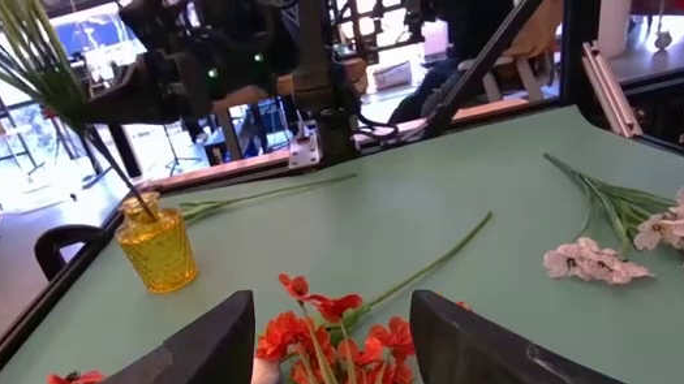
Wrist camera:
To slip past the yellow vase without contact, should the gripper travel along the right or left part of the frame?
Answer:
right
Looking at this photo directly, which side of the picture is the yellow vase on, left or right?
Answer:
left
